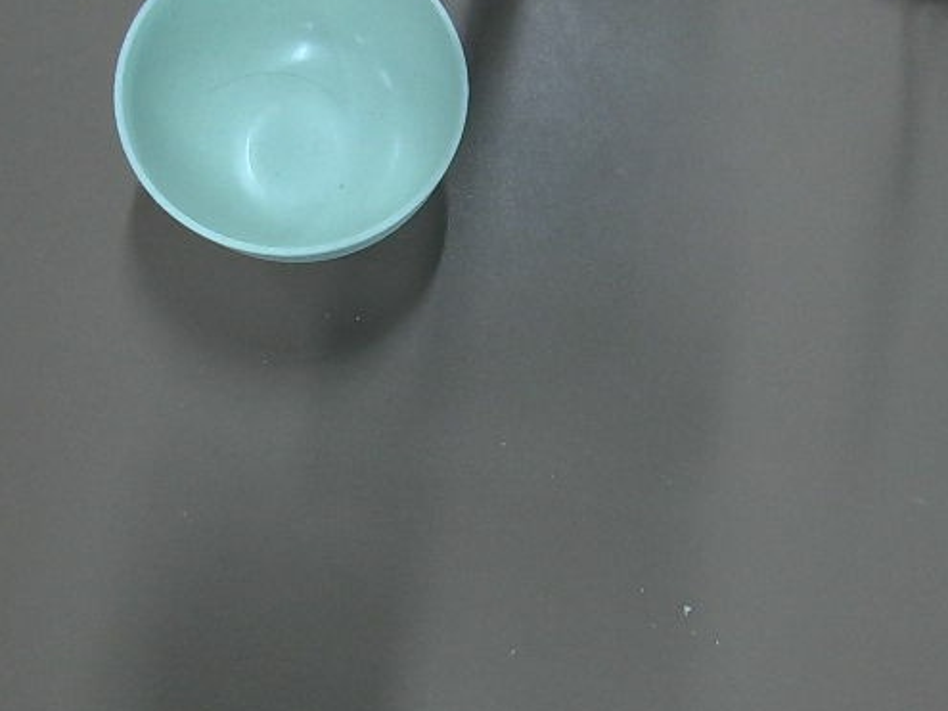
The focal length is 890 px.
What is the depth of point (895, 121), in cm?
40.2
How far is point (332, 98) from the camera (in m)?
0.392
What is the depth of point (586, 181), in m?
0.394
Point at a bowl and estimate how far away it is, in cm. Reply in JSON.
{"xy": [293, 91], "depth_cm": 39.2}
